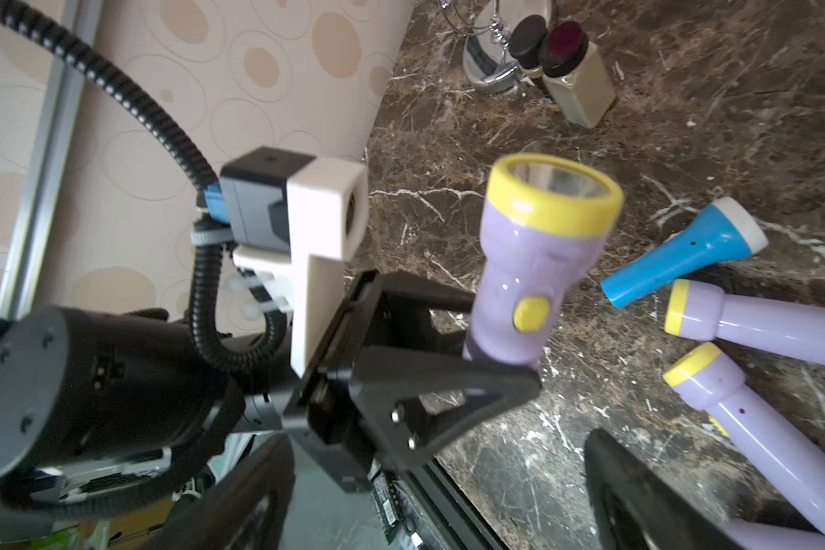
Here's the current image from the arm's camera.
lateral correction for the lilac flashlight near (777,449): Right.
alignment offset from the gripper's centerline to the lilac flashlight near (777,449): 0.230 meters right, then 0.106 meters down.
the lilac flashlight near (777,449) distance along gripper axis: 0.077 meters.
